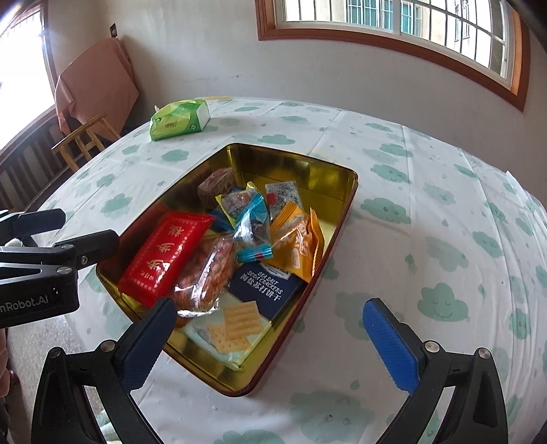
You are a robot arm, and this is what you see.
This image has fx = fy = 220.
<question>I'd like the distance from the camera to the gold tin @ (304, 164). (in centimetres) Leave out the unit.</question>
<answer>25.5</answer>
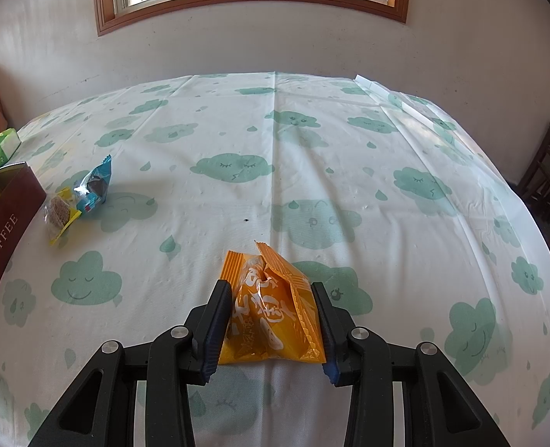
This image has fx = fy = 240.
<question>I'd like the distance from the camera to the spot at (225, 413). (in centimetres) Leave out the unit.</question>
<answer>8.5</answer>
